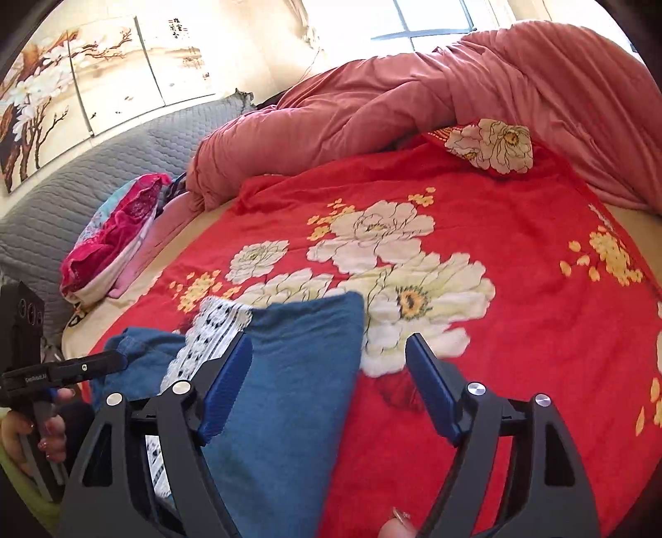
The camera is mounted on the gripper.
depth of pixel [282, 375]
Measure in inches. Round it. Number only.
7
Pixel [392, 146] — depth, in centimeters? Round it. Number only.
49
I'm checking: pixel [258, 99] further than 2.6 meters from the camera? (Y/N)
N
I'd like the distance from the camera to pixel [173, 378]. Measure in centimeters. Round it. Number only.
18
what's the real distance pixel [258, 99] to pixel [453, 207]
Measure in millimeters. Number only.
2294
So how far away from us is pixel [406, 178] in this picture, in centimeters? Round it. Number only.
44
